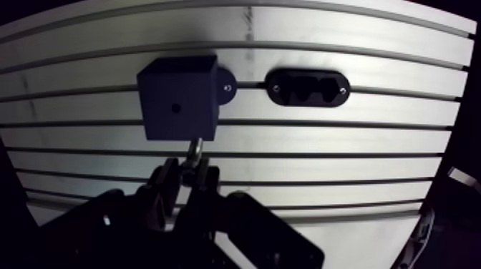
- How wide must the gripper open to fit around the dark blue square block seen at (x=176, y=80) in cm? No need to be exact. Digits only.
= 8
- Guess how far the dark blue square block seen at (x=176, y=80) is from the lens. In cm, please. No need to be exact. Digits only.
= 25
